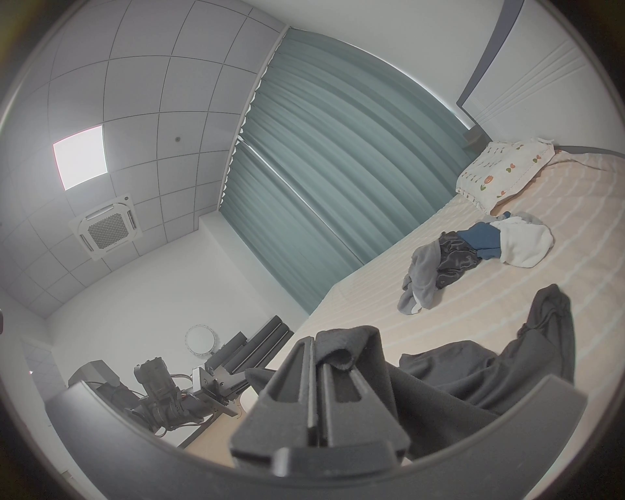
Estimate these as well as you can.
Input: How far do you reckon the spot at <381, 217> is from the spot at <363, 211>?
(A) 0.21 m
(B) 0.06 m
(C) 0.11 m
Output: A
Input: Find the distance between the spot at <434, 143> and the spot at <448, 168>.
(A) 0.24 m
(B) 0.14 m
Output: A
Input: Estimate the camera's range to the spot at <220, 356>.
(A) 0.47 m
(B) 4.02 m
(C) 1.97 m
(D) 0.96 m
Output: C
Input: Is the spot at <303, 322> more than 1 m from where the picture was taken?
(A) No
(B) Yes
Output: B
